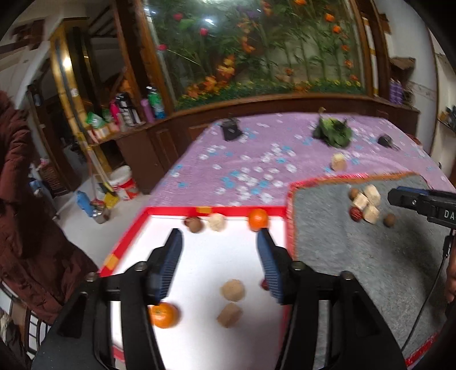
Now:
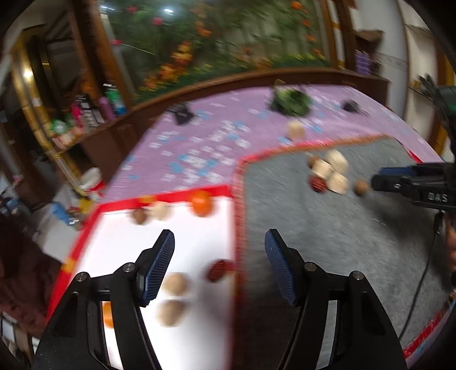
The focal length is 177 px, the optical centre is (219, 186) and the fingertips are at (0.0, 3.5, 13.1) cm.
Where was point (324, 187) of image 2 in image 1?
[360, 217]
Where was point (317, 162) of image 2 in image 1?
[356, 194]
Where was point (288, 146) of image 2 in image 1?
[331, 176]
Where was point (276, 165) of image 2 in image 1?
[322, 193]
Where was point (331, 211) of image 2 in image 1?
[364, 238]
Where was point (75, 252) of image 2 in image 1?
[119, 249]
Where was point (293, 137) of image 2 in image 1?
[335, 168]
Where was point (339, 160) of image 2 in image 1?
[373, 194]
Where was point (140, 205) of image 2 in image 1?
[196, 214]
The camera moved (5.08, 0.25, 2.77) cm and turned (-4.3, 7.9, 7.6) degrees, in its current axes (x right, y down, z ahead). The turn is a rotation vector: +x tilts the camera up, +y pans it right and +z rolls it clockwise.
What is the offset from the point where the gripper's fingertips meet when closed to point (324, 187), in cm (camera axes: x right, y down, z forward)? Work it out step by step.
Match in image 1: (360, 217)
Lens distortion: too large to triangulate
Depth ≈ 20.6 cm
Right of the camera ≈ 14.0 cm
Down from the camera ≈ 0.1 cm
Offset = (right, down, depth) - fingertips = (14.0, 0.1, 20.6) - (0.0, 3.5, 13.1) = (14.0, -3.4, 7.5) cm
If I closed now, would that point be between the fingertips? no
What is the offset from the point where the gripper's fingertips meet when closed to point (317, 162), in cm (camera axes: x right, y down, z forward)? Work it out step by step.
Match in image 1: (356, 194)
Lens distortion: too large to triangulate
Depth ≈ 23.1 cm
Right of the camera ≈ 14.5 cm
Down from the camera ≈ -3.7 cm
Offset = (right, down, depth) - fingertips = (14.5, -3.7, 23.1) - (0.0, 3.5, 13.1) = (14.5, -7.2, 10.0) cm
If I closed now, would that point be between the fingertips? no
